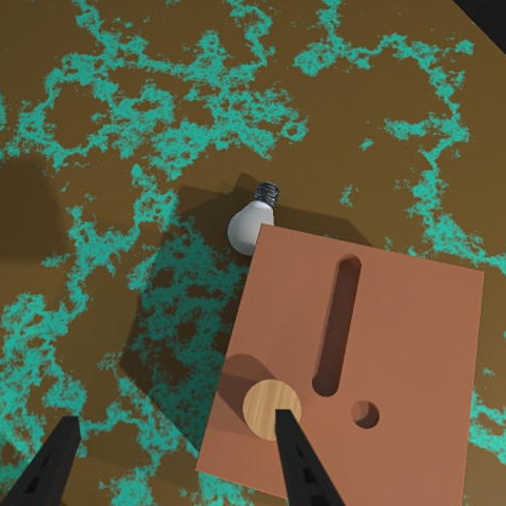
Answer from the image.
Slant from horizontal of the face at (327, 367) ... 0 degrees
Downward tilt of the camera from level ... 68 degrees
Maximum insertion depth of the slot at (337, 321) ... 0.01 m
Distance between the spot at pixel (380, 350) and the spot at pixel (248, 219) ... 0.12 m
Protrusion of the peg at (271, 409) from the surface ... 0.02 m
